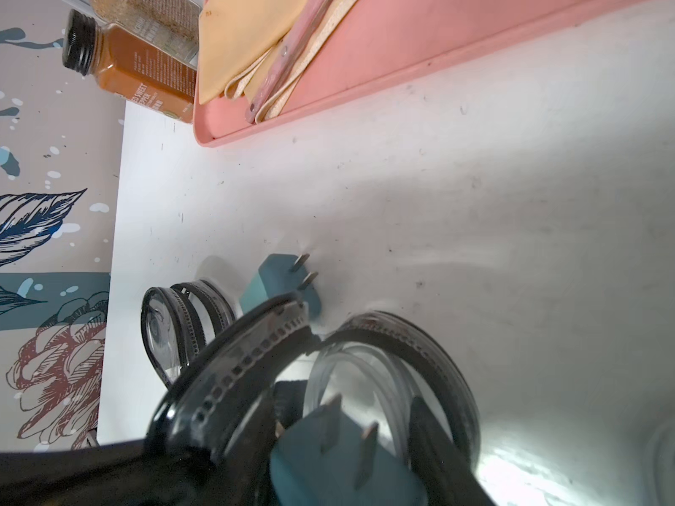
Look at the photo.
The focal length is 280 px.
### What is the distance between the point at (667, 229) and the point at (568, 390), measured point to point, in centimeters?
The point at (667, 229) and the point at (568, 390) are 5.9 centimeters apart.

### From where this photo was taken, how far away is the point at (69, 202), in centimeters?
The distance between the lens and the point at (69, 202) is 50.5 centimeters.

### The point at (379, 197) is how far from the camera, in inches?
The depth of the point at (379, 197) is 6.2 inches.

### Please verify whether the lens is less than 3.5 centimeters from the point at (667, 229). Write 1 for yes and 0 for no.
0

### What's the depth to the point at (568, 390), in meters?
From the viewpoint of this photo, the point at (568, 390) is 0.101 meters away.

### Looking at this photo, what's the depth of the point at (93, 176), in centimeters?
The depth of the point at (93, 176) is 52.8 centimeters.

